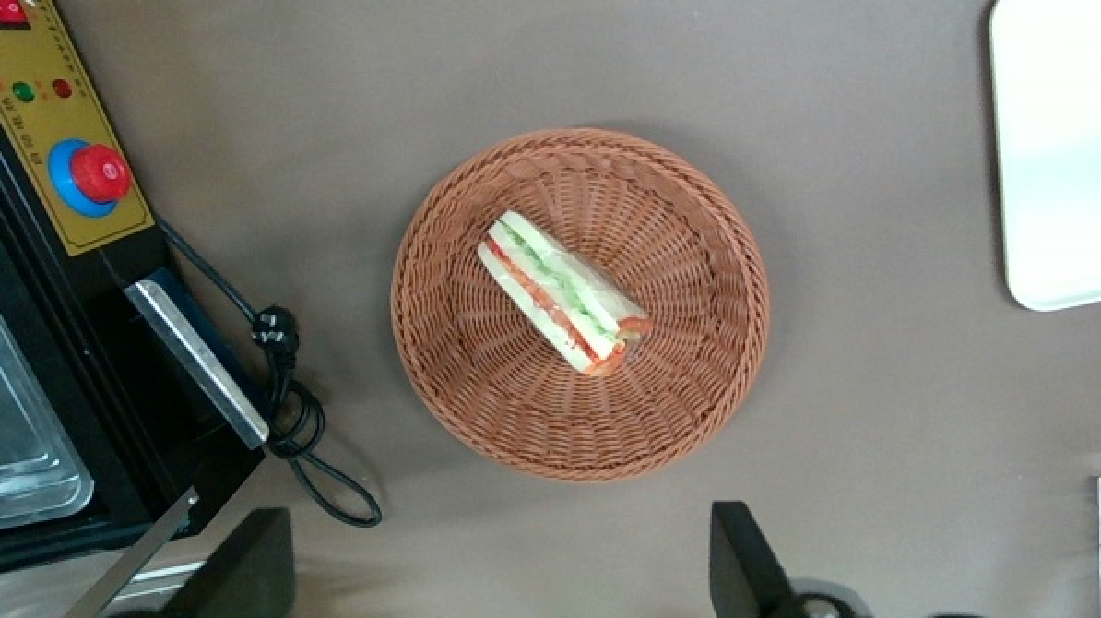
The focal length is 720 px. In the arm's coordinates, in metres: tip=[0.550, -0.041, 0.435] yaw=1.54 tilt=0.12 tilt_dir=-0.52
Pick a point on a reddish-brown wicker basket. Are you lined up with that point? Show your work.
Reddish-brown wicker basket: at (613, 194)
Going straight down, the gripper lands at: (606, 195)
Offset right in the picture ≈ 0.005 m
Offset up in the picture ≈ 0.001 m
Picture right, in the arm's axes = (cos(yaw), sin(yaw)) = (cos(1.54), sin(1.54)) = (0.031, 1.000)
Picture up, in the arm's axes = (-sin(yaw), cos(yaw)) = (-1.000, 0.031)
Move = offset right × picture right + offset up × picture up = 0.005 × (0.031, 1.000) + 0.001 × (-1.000, 0.031) = (-0.001, 0.005) m
Goal = tip + move = (0.550, -0.041) + (-0.001, 0.005) = (0.549, -0.036) m
Length of the move = √((-0.001)² + 0.005²) = 0.005 m
Lined up (within 0.02 m)? 0.005 < 0.02, so yes
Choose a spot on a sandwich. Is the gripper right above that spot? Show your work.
Sandwich: at (592, 323)
Going straight down, the gripper lands at: (606, 195)
Offset right in the picture ≈ -0.007 m
Offset up in the picture ≈ -0.073 m
Picture right, in the arm's axes = (cos(yaw), sin(yaw)) = (cos(1.54), sin(1.54)) = (0.031, 1.000)
Picture up, in the arm's axes = (-sin(yaw), cos(yaw)) = (-1.000, 0.031)
Move = offset right × picture right + offset up × picture up = -0.007 × (0.031, 1.000) + (-0.073) × (-1.000, 0.031) = (0.073, -0.009) m
Goal = tip + move = (0.550, -0.041) + (0.073, -0.009) = (0.623, -0.050) m
Length of the move = √(0.073² + (-0.009)²) = 0.074 m
Lined up (within 0.02 m)? 0.074 ≥ 0.02, so no
